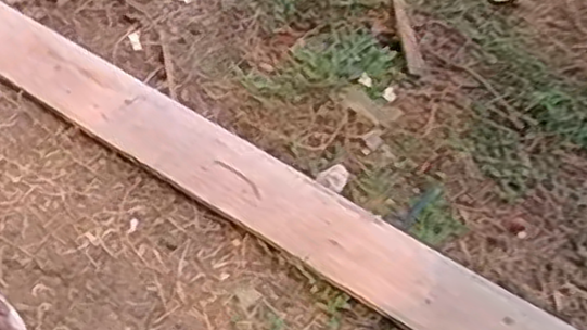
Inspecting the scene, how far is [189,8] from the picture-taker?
102.0 centimetres

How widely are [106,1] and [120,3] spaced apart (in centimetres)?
1.8

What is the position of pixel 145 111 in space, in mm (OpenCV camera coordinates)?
(-163, -59, 862)

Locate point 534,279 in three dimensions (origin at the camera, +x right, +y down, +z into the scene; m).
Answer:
(0.237, 0.114, 0.845)

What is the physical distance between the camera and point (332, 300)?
2.557 ft

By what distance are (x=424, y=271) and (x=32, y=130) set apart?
43.6cm

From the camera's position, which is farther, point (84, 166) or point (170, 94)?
point (170, 94)

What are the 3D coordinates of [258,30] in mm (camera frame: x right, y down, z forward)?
(-46, -172, 1018)

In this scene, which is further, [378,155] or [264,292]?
[378,155]

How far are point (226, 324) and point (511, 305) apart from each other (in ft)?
0.892

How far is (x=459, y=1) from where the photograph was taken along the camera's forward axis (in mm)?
1091

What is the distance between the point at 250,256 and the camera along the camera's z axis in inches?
31.42

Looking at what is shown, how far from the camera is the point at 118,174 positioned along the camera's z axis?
0.831 metres

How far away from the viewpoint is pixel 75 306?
72.3 cm

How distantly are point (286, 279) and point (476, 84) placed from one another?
14.48 inches

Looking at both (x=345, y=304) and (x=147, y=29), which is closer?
(x=345, y=304)

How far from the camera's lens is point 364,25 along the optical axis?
40.96 inches

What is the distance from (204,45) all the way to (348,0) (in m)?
0.210

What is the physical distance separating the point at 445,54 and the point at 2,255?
595mm

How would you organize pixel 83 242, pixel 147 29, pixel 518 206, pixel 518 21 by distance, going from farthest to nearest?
pixel 518 21 > pixel 147 29 > pixel 518 206 > pixel 83 242

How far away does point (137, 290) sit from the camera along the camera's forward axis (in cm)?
75.0

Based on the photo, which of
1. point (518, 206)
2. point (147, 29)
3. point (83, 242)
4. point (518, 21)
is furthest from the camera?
point (518, 21)

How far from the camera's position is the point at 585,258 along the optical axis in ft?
2.854
